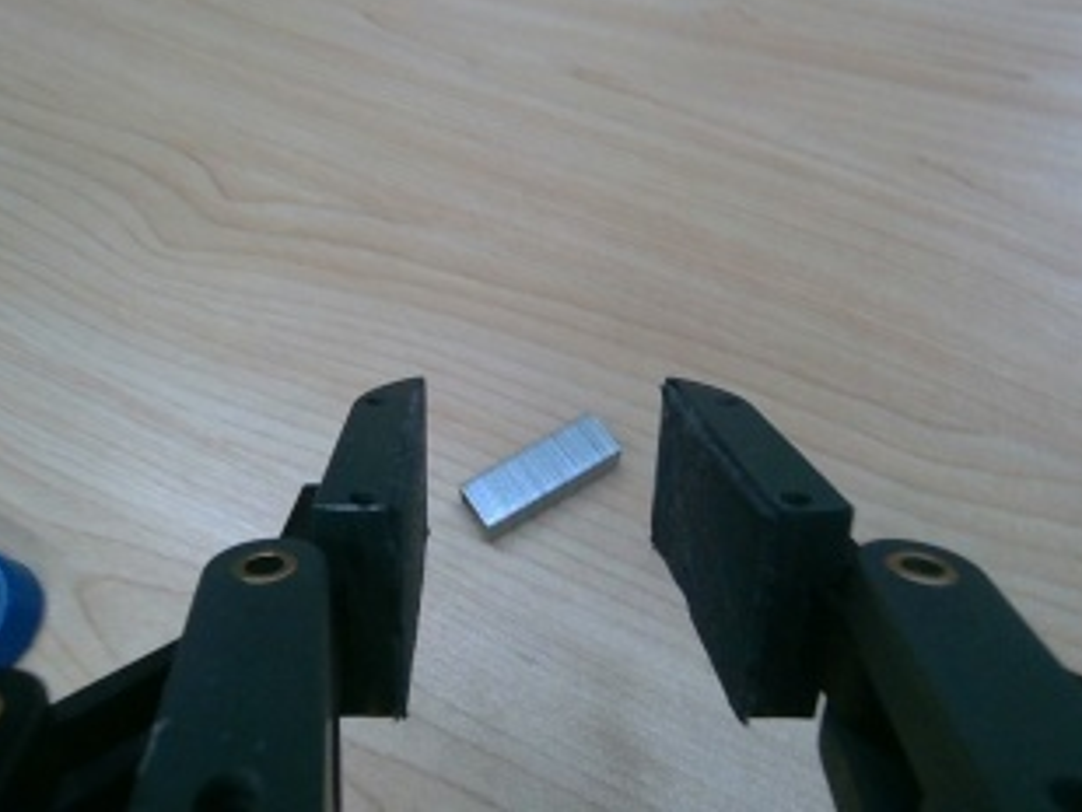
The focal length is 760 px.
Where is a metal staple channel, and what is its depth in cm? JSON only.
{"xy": [569, 456], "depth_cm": 17.0}
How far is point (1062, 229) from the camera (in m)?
0.211
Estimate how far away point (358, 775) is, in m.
0.143
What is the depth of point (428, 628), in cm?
15.8
